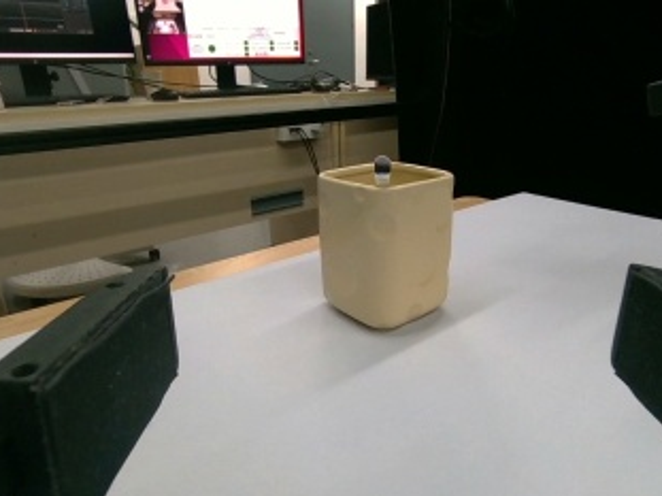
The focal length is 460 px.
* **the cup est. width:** 10 cm
